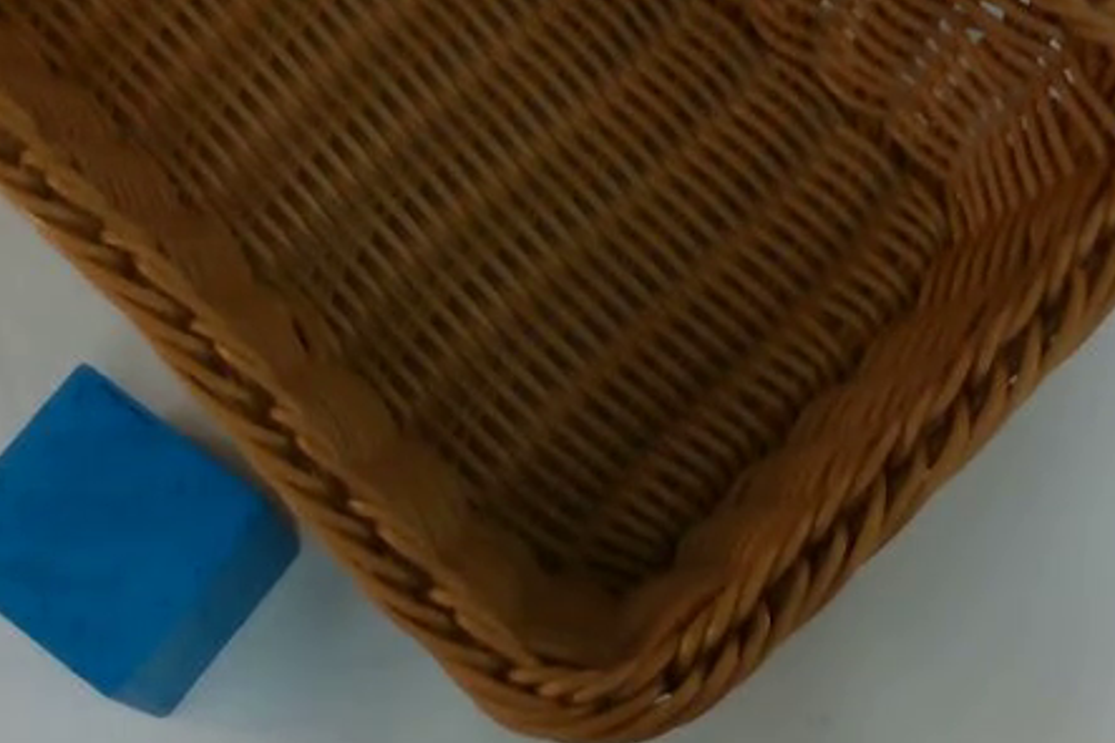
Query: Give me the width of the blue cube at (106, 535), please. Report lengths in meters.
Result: 0.061m
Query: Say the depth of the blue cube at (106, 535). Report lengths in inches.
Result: 11.9in
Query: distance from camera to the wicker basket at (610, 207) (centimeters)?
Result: 35.4cm
